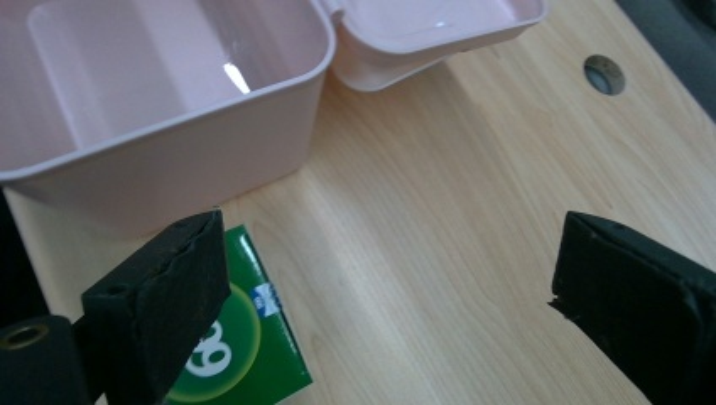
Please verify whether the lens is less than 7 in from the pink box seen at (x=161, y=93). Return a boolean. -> false
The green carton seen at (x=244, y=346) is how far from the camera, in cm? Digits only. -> 17.1
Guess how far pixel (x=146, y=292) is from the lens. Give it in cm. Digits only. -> 6.0
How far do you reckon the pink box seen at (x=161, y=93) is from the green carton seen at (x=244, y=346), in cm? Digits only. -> 21.7
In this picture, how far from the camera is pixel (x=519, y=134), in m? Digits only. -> 0.337
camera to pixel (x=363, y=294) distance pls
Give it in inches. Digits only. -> 10.5
